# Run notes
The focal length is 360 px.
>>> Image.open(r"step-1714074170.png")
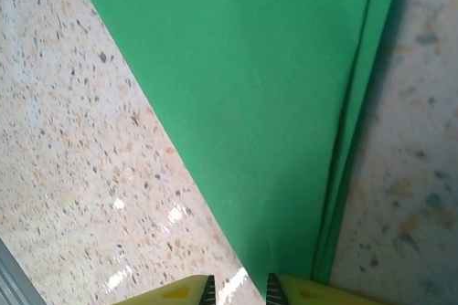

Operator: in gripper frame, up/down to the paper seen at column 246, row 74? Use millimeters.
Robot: up 54 mm
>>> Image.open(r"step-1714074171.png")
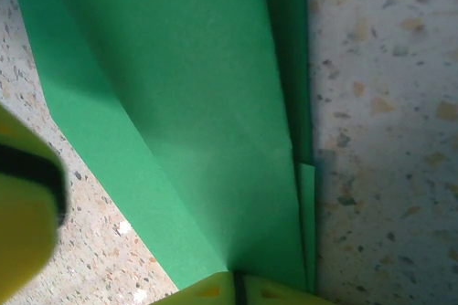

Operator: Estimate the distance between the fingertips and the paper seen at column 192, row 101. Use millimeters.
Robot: 51 mm
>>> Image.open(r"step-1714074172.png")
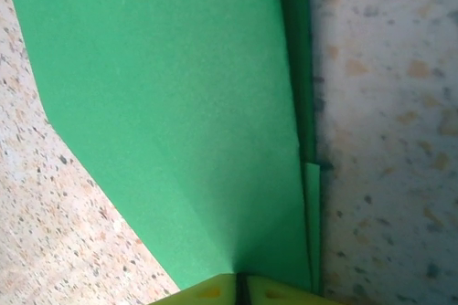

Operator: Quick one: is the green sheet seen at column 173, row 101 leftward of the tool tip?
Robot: yes
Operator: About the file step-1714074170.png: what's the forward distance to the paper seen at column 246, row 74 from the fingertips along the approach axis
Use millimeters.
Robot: 12 mm
